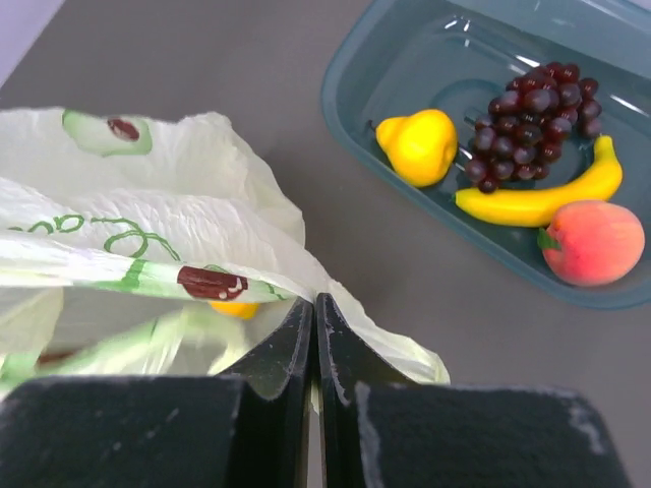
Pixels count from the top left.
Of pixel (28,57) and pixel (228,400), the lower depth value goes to pixel (228,400).
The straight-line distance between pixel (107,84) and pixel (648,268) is 64 centimetres.
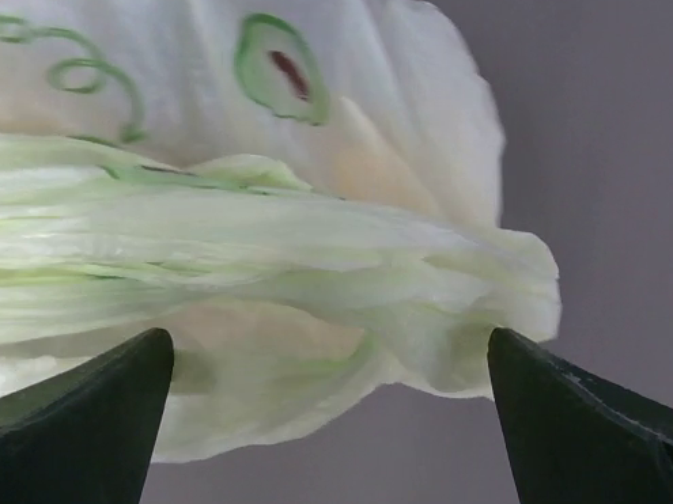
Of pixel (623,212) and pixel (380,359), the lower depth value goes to pixel (380,359).
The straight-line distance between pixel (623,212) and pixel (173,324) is 24 centimetres.
